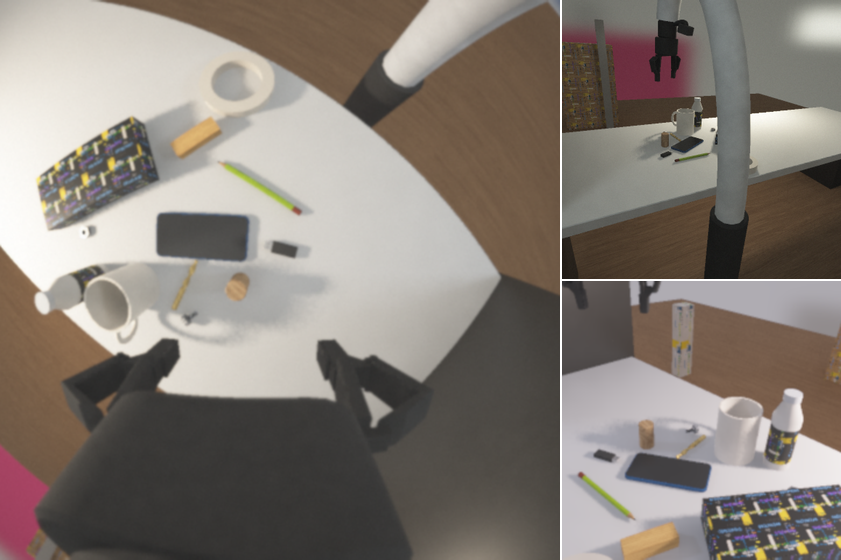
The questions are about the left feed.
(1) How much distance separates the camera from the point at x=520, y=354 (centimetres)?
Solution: It's about 31 centimetres away.
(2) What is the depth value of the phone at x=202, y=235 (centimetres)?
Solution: Maybe 39 centimetres.
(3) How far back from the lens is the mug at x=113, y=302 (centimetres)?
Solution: I'd say 37 centimetres.
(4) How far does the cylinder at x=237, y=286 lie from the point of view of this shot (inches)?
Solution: About 14 inches from the camera.
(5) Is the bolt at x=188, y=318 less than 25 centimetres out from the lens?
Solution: nope
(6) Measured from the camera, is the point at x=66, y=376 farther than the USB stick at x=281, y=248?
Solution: yep
